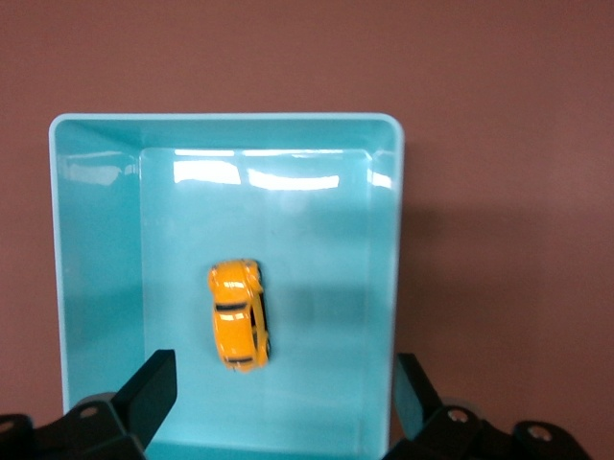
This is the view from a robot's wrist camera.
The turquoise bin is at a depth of 361 mm.
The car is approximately 48 mm in width.
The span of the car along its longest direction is 103 mm.
